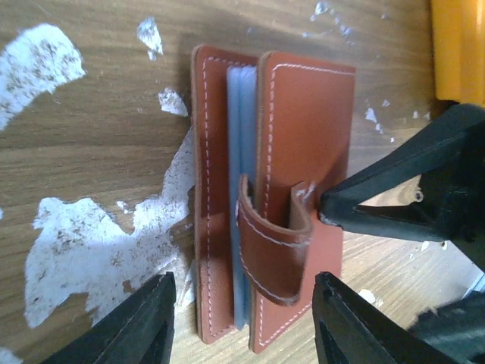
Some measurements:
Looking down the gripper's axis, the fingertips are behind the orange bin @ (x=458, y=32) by 14.1 centimetres.
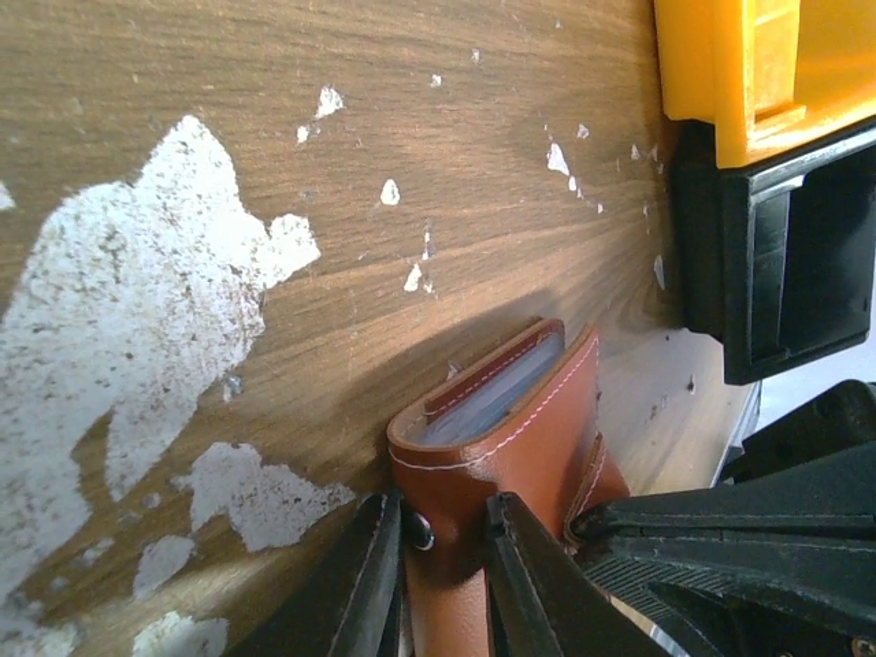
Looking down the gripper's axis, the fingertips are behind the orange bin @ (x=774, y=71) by 12.0 centimetres.
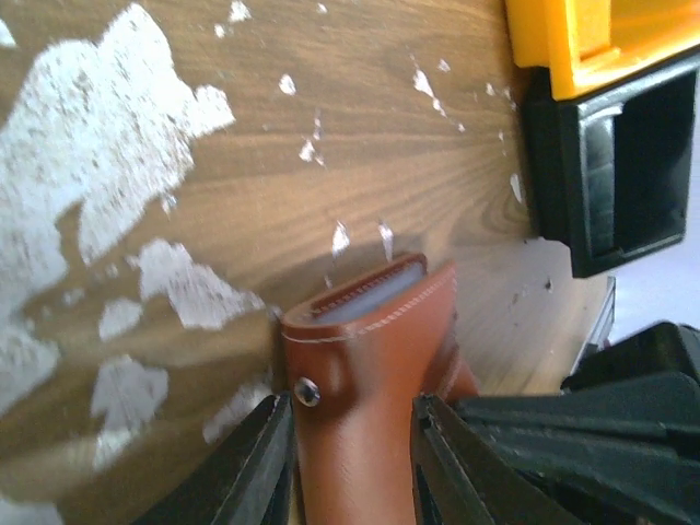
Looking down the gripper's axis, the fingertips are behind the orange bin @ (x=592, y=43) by 13.7 centimetres.
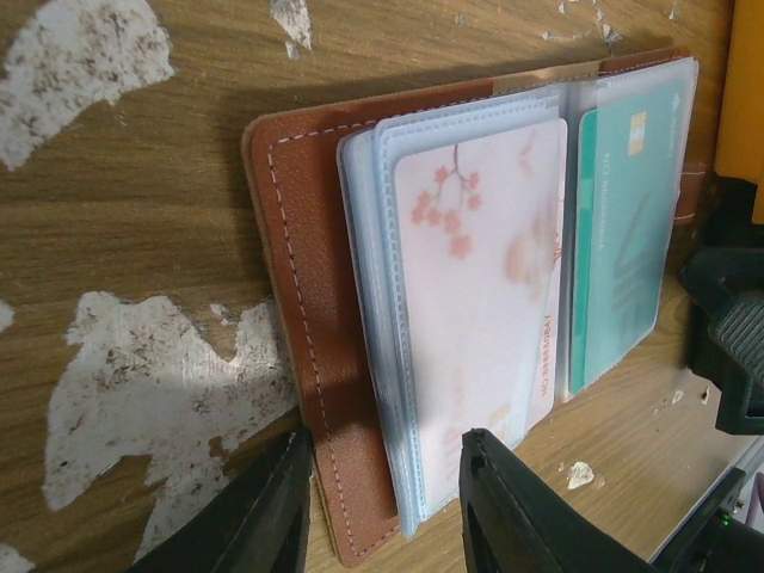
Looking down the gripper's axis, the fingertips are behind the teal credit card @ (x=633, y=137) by 5.9 centimetres.
